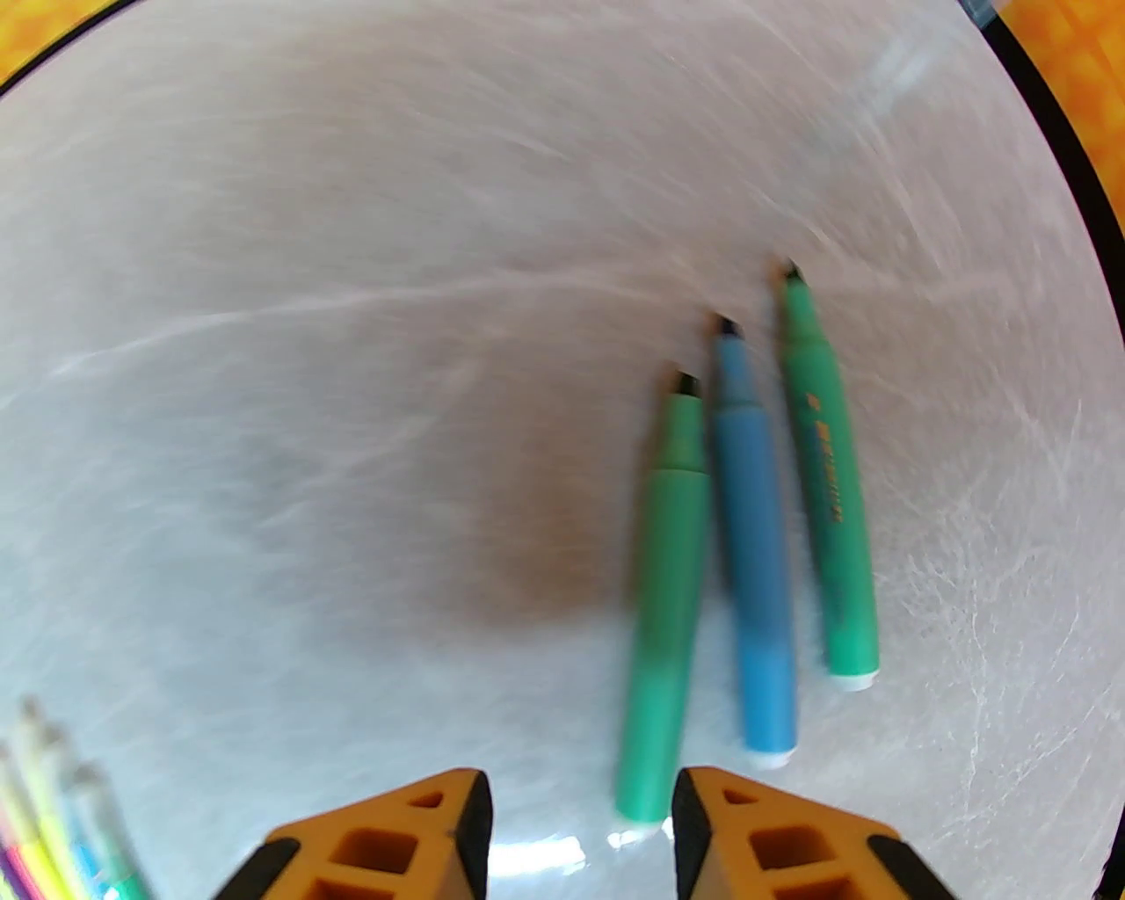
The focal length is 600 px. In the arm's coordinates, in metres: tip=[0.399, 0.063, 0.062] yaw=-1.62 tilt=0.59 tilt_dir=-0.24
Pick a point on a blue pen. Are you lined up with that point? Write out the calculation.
Blue pen: at (756, 555)
Spot straight below the gripper: (547, 697)
Error right in the picture: about 0.049 m
Error up in the picture: about 0.036 m
Picture right, in the arm's axes = (cos(yaw), sin(yaw)) = (cos(-1.62), sin(-1.62)) = (-0.049, -0.999)
Picture up, in the arm's axes = (-sin(yaw), cos(yaw)) = (0.999, -0.049)
Move = error right * picture right + error up * picture up = 0.049 * (-0.049, -0.999) + 0.036 * (0.999, -0.049) = (0.034, -0.051) m
Target = tip + move = (0.399, 0.063) + (0.034, -0.051) = (0.433, 0.012) m
Distance to move = sqrt(0.034^2 + (-0.051)^2) = 0.061 m
Lined up (within 0.02 m)? 0.061 >= 0.02, so no
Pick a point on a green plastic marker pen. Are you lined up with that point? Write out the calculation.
Green plastic marker pen: at (814, 388)
Spot straight below the gripper: (547, 697)
Error right in the picture: about 0.070 m
Error up in the picture: about 0.080 m
Picture right, in the arm's axes = (cos(yaw), sin(yaw)) = (cos(-1.62), sin(-1.62)) = (-0.049, -0.999)
Picture up, in the arm's axes = (-sin(yaw), cos(yaw)) = (0.999, -0.049)
Move = error right * picture right + error up * picture up = 0.070 * (-0.049, -0.999) + 0.080 * (0.999, -0.049) = (0.076, -0.074) m
Target = tip + move = (0.399, 0.063) + (0.076, -0.074) = (0.475, -0.011) m
Distance to move = sqrt(0.076^2 + (-0.074)^2) = 0.106 m
Lined up (within 0.02 m)? 0.106 >= 0.02, so no
